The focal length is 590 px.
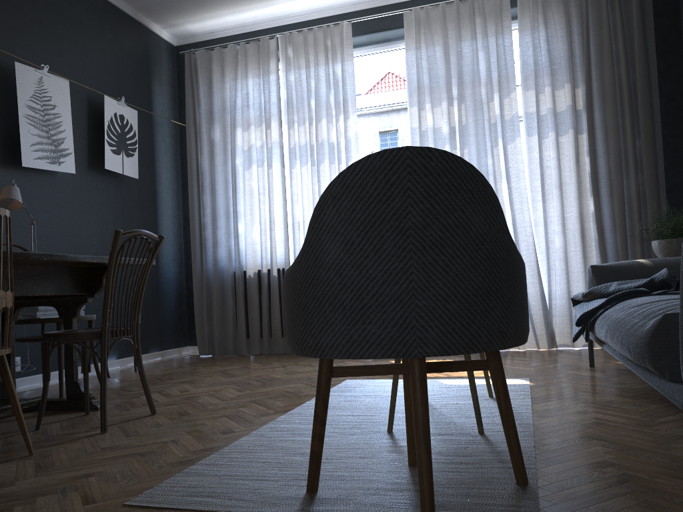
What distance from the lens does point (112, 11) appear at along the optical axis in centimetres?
480

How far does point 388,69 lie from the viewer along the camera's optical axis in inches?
208

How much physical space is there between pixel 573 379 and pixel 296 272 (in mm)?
2124

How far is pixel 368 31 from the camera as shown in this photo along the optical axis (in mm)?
5112

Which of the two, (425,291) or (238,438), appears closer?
(425,291)

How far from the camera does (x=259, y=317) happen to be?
5169mm

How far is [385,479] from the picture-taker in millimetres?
1569

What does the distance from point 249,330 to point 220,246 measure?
0.81m

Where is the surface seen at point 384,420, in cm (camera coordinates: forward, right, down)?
(229, 17, 60)

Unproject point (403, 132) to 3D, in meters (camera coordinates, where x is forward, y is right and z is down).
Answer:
(5.21, 0.54, -1.17)

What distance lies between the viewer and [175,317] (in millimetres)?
5390

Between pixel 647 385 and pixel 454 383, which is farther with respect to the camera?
pixel 454 383

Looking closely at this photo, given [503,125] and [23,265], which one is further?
[503,125]

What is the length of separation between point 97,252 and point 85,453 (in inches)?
106

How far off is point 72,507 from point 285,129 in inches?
159

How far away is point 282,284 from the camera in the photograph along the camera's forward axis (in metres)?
5.12

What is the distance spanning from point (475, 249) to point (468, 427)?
3.31 ft

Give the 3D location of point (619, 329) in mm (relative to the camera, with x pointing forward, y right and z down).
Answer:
(2072, 976, 223)

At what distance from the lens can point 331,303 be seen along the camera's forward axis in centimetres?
136

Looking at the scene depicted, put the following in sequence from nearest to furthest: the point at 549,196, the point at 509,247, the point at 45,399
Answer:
the point at 509,247
the point at 45,399
the point at 549,196

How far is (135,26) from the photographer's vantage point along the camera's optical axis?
16.7 feet

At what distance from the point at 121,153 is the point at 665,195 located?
409 centimetres

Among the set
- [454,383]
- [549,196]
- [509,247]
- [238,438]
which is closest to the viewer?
[509,247]
